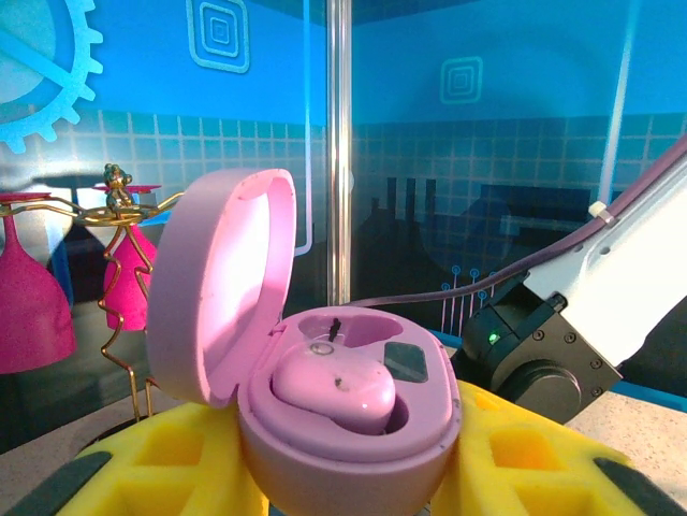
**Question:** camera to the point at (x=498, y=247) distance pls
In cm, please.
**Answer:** Roughly 75.5 cm from the viewpoint.

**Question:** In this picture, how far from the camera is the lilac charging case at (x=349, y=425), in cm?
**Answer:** I'd estimate 6.2 cm.

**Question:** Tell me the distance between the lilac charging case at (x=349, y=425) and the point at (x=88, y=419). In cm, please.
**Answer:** Approximately 62.8 cm.

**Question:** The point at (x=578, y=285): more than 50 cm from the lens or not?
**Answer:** No.

